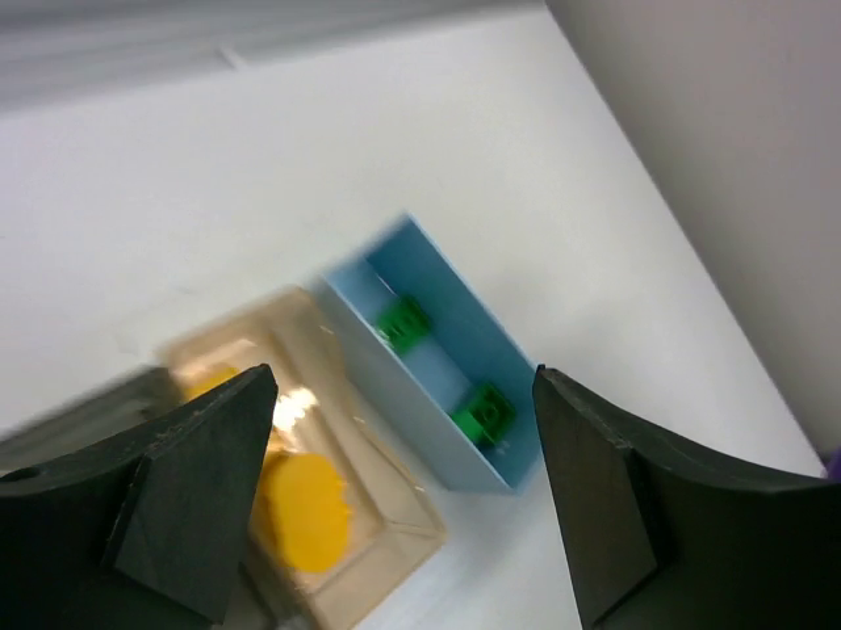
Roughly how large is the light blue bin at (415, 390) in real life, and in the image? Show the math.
Physical size: about 19.0 cm
Opposite edges: (349, 260), (528, 477)
Apparent size = sqrt((528 - 349)^2 + (477 - 260)^2) = 281 px
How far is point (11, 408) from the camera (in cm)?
26.1
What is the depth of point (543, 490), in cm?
40.5
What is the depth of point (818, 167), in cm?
52.9
